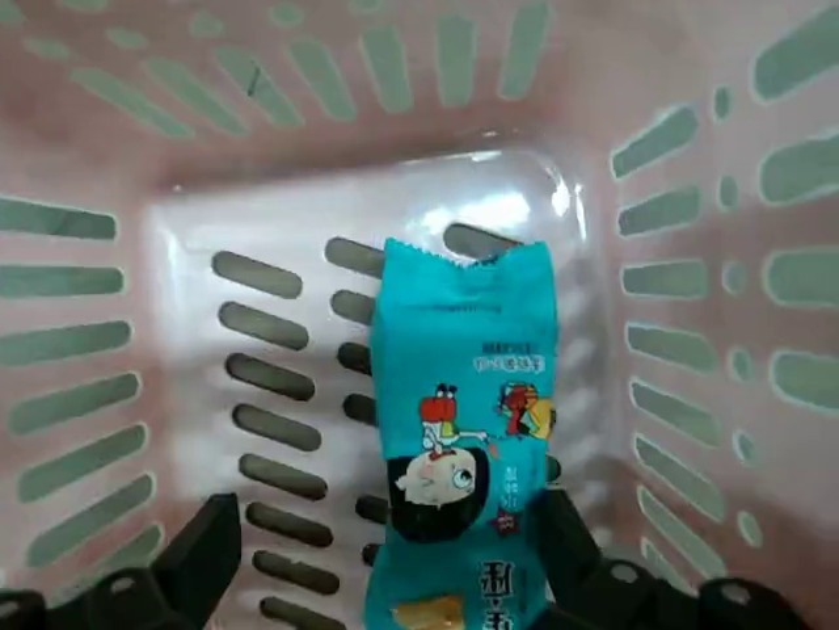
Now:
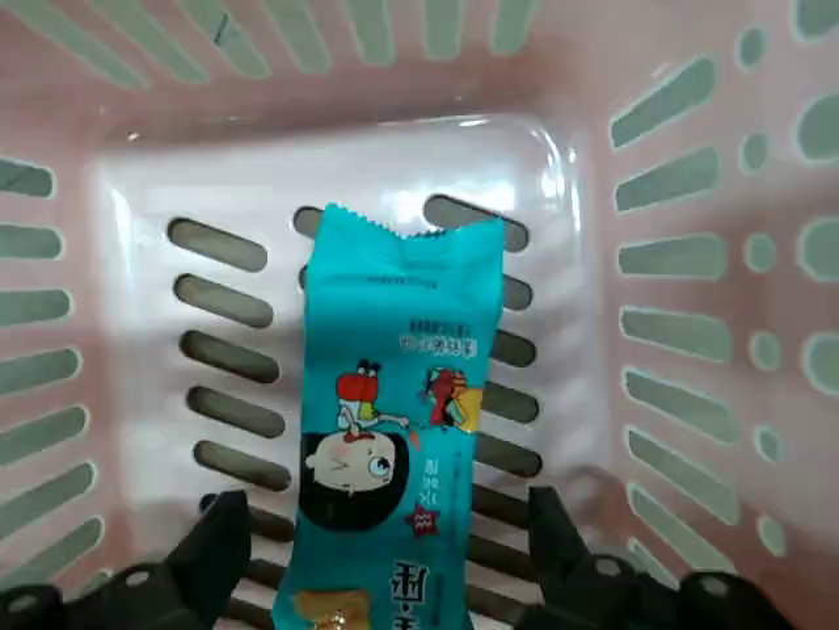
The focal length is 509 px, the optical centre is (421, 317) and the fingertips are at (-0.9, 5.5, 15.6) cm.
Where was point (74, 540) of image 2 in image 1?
[136, 545]
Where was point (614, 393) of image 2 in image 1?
[623, 402]
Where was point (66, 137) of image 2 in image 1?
[123, 185]
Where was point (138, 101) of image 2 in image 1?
[185, 151]
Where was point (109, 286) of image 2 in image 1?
[163, 316]
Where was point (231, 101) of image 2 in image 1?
[266, 147]
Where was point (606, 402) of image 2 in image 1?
[617, 410]
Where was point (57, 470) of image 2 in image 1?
[120, 483]
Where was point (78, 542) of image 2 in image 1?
[140, 547]
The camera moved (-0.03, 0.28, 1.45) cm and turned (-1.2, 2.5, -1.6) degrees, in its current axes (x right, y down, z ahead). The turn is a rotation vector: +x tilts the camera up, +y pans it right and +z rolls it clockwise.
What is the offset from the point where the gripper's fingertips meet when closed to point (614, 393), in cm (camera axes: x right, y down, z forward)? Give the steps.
Match in image 1: (623, 402)
Lens distortion: small
Without the rotation = (623, 402) rotated by (1.2, -2.5, 1.6) degrees = (595, 395)
Disparity in x = 595 - 614 = -19 px
Pixels from centre = 595 - 421 = 174 px
Depth = (focal length * move right - pixels from centre * move ahead) / disparity = (509 * (-0.03) - 174 * 1.45) / (-19) = (-15.27 - 252.3) / (-19) = -267.57 / (-19) = 14.1 cm
Right of the camera = (x - centre x) * depth / focal length = (614 - 421) * 14.1 / 509 = 5.3 cm
Down from the camera = (y - centre y) * depth / focal length = (393 - 317) * 14.1 / 509 = 2.1 cm
Offset = (right, down, depth) - fingertips = (5.3, 2.1, 14.1) - (-0.9, 5.5, 15.6) = (6.2, -3.4, -1.5) cm
If I closed now, would that point be between the fingertips? no
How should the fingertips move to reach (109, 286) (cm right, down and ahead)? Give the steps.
Match in image 1: (163, 316)
Lens distortion: small
Without the rotation = (163, 316) rotated by (1.2, -2.5, 1.6) degrees = (135, 297)
Disparity in x = 135 - 109 = 26 px
Pixels from centre = 135 - 421 = -286 px
Depth = (focal length * move right - pixels from centre * move ahead) / disparity = (509 * (-0.03) - (-286) * 1.45) / 26 = (-15.27 - (-414.7)) / 26 = 399.43 / 26 = 15.4 cm
Right of the camera = (x - centre x) * depth / focal length = (109 - 421) * 15.4 / 509 = -9.4 cm
Down from the camera = (y - centre y) * depth / focal length = (286 - 317) * 15.4 / 509 = -0.9 cm
Offset = (right, down, depth) - fingertips = (-9.4, -0.9, 15.4) - (-0.9, 5.5, 15.6) = (-8.5, -6.4, -0.2) cm
If I closed now, would that point be between the fingertips? no
